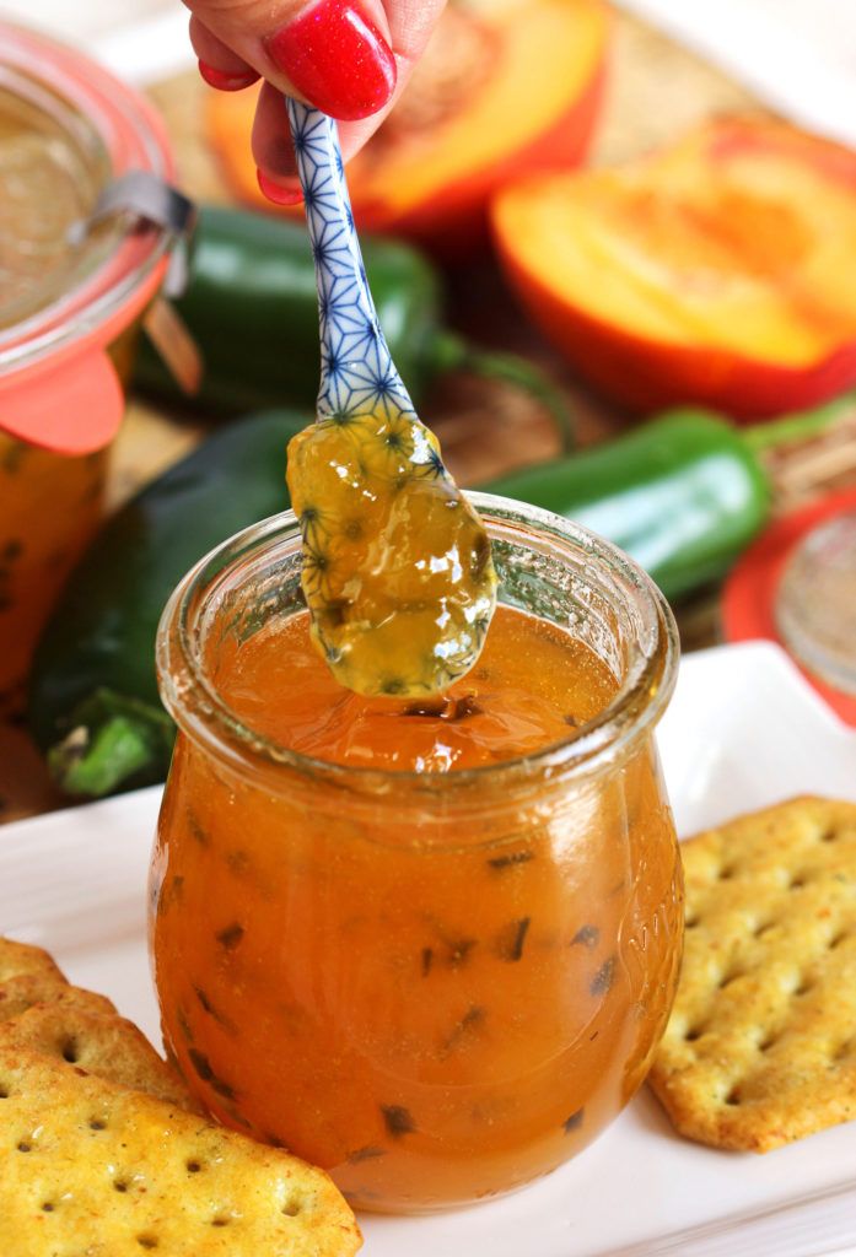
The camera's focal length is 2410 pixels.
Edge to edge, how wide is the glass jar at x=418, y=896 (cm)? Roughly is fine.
around 7 cm
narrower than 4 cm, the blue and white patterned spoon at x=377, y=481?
yep
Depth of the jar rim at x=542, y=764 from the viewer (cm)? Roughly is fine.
around 29 cm
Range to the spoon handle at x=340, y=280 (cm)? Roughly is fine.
around 32 cm
